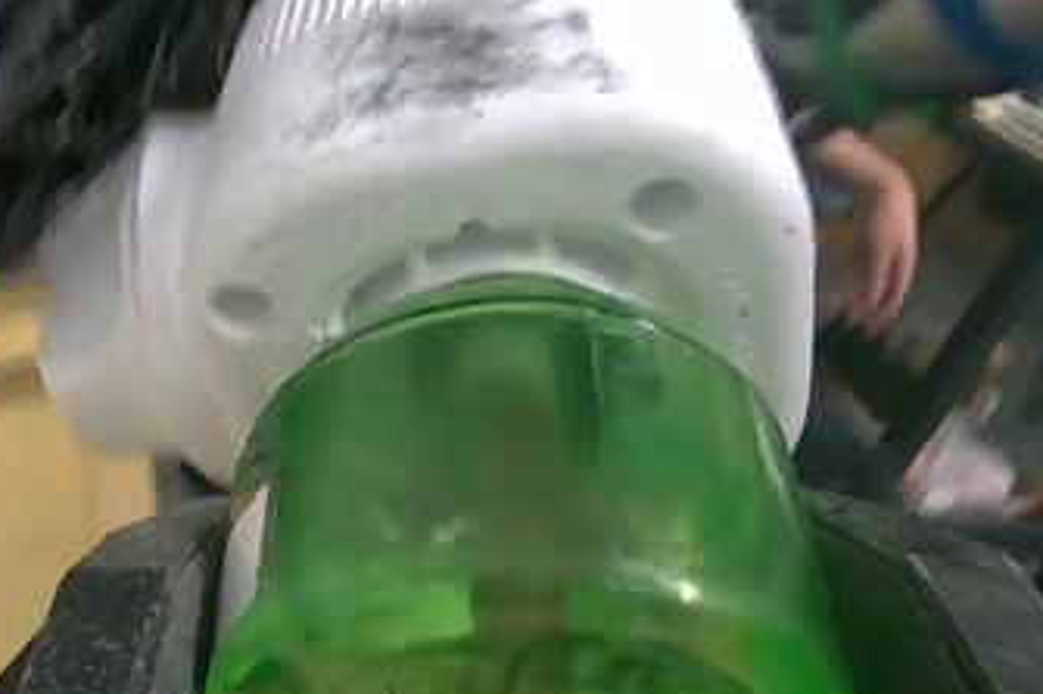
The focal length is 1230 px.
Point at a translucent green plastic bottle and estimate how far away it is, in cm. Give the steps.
Location: (524, 683)
Edges: (213, 669), (808, 536)
Apparent span = sqrt((808 - 213)^2 + (669 - 536)^2) = 610 px
True span: about 3.9 cm
Distance = focal length * true span / apparent span = 1230 * 3.9 / 610 = 7.9 cm
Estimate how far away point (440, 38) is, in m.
0.093
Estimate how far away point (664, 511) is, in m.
0.073
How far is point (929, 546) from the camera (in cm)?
7.8
